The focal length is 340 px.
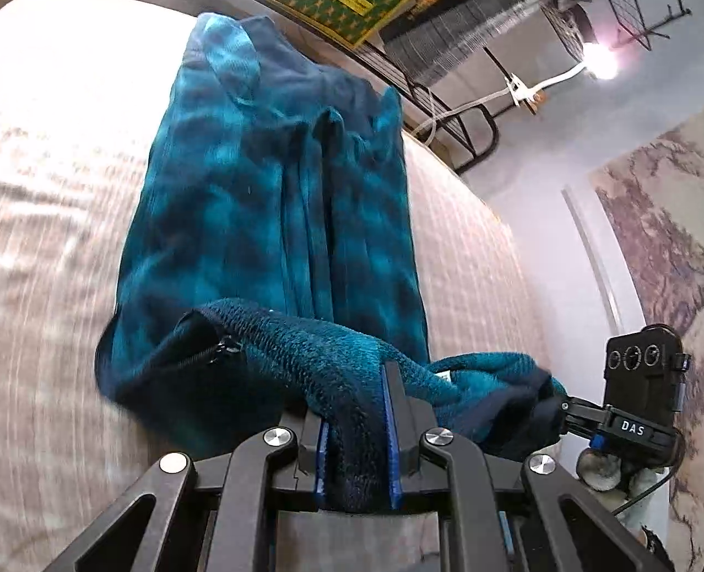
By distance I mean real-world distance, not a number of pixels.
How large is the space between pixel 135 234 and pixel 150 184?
0.04m

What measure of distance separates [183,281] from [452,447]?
0.18 meters

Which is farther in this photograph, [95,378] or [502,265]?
[502,265]

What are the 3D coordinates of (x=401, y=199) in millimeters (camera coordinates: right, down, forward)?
(58, -101, 386)

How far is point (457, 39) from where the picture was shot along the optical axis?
0.68 m

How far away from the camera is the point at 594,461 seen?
17.1 centimetres

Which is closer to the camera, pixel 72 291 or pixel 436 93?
pixel 72 291

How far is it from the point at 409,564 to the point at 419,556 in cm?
1.8

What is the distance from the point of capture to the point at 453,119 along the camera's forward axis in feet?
4.41

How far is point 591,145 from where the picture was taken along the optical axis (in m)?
1.12

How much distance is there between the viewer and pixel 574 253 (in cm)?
113.3

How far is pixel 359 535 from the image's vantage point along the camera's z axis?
0.25 meters

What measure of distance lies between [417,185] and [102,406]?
1.694ft

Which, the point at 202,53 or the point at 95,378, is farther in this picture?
the point at 202,53

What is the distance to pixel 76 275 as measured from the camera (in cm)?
17.3

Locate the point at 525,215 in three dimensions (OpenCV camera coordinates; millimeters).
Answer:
(778, -318, 1358)

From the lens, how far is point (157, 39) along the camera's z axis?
289mm

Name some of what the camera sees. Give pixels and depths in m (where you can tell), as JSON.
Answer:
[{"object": "teal plaid fleece garment", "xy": [266, 201], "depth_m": 0.255}, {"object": "bed", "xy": [12, 245]}]
